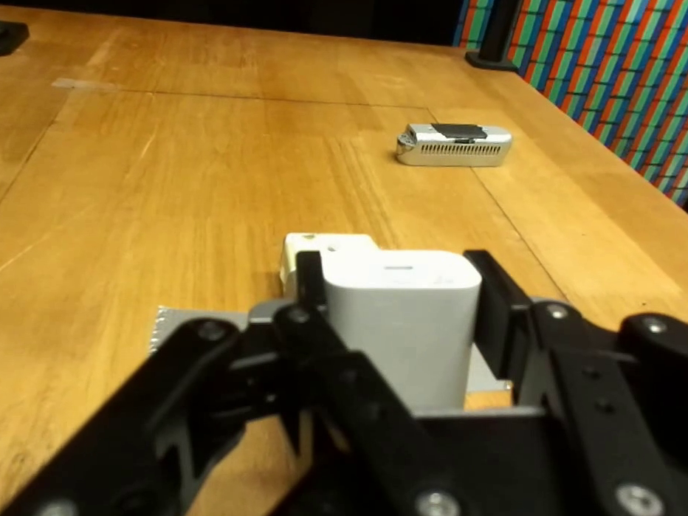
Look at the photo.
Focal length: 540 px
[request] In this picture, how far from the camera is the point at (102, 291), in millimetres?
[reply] ~251 mm
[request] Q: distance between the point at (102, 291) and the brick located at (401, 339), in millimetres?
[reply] ~165 mm
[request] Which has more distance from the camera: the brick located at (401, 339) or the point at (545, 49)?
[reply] The point at (545, 49)
